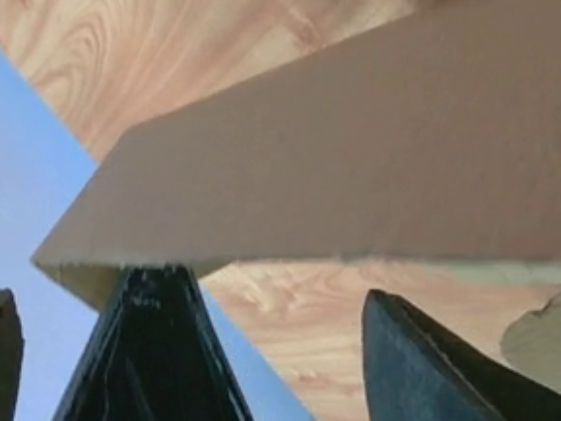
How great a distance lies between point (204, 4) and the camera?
39.2cm

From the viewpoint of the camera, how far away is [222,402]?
0.725 ft

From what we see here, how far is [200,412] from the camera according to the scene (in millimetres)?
219

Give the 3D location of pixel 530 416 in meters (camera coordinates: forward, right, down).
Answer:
(0.092, 0.026, 0.022)

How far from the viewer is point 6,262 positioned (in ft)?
2.11

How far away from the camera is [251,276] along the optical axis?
1.883ft

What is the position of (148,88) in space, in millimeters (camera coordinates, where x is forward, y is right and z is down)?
(490, -79, -73)

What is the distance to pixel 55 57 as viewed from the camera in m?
0.55

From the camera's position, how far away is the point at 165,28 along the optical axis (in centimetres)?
43.0

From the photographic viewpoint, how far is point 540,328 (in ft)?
1.22

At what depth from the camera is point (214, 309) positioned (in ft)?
2.26

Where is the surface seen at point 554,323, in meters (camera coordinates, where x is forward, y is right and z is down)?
(0.365, 0.114, 0.048)
